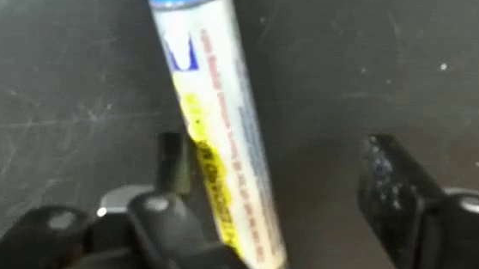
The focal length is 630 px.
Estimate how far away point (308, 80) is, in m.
0.169
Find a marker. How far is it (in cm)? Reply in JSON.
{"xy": [221, 119], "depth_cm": 15.1}
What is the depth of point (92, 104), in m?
0.168
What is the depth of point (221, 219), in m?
0.167
